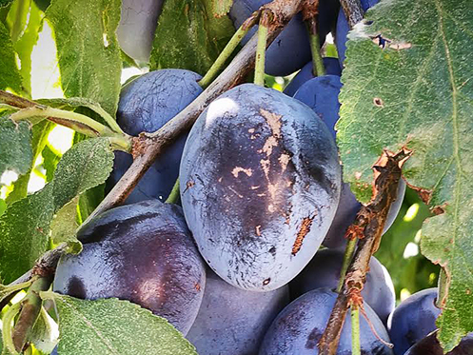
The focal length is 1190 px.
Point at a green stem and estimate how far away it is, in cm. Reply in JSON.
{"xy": [62, 115], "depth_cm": 28.4}
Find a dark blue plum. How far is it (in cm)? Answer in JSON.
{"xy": [260, 187], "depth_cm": 25.4}
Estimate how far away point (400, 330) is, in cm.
30.5
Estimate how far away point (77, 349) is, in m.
0.26
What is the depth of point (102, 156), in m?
0.27
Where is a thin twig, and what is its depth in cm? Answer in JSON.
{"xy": [361, 259], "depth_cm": 27.5}
